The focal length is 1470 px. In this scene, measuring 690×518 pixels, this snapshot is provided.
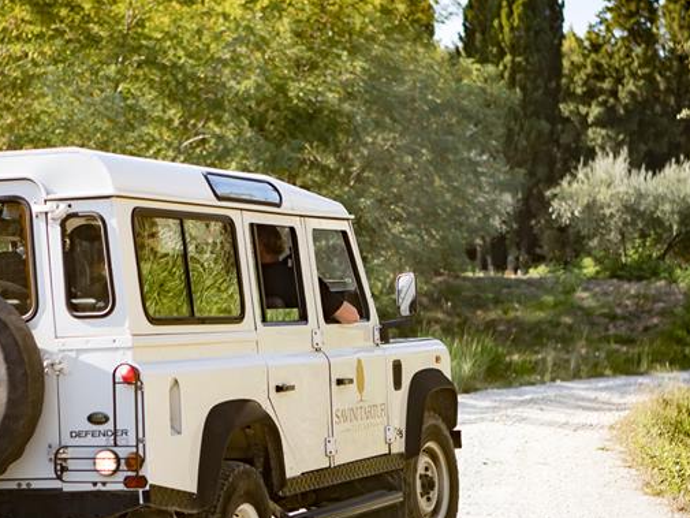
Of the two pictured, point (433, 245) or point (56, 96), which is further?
point (433, 245)

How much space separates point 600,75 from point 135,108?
35278 millimetres

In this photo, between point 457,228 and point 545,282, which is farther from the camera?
point 545,282

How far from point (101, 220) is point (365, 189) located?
19.8m

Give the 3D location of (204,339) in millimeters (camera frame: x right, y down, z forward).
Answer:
(-696, 399, 7268)

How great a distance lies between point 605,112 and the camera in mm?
52476

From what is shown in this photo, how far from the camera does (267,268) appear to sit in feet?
27.1

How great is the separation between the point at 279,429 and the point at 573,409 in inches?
518

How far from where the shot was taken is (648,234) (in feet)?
134

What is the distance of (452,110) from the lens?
3033 centimetres

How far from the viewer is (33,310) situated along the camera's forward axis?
673 cm

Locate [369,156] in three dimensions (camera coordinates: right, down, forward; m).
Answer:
(0.44, -1.84, 26.54)

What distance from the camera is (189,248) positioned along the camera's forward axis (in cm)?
745

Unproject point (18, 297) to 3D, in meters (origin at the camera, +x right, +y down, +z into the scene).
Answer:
(-1.54, 0.18, 6.90)

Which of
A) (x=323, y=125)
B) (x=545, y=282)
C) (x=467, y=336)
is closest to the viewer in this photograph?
(x=323, y=125)

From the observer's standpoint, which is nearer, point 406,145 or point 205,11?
point 205,11

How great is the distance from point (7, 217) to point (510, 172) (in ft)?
123

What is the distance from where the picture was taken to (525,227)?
5142 cm

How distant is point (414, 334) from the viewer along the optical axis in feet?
101

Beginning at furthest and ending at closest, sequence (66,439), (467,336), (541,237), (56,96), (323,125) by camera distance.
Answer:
1. (541,237)
2. (467,336)
3. (323,125)
4. (56,96)
5. (66,439)

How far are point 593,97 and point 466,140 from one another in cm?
2356

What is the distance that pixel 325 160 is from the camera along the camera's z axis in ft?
84.9

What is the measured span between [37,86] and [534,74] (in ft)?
108
